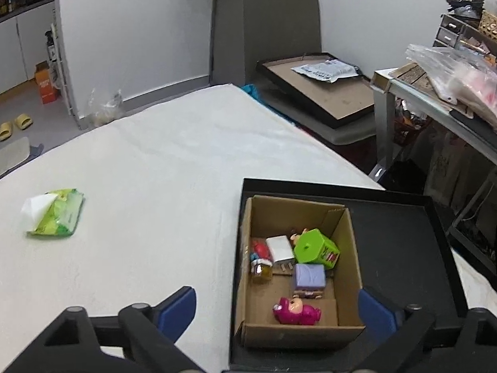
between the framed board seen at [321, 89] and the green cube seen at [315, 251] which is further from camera framed board
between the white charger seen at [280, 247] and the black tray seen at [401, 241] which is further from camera black tray
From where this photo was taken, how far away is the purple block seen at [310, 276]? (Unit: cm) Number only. 42.0
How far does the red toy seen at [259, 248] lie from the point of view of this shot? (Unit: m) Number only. 0.450
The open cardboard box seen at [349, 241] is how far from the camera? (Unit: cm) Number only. 41.8
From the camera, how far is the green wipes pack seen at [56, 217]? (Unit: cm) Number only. 42.7
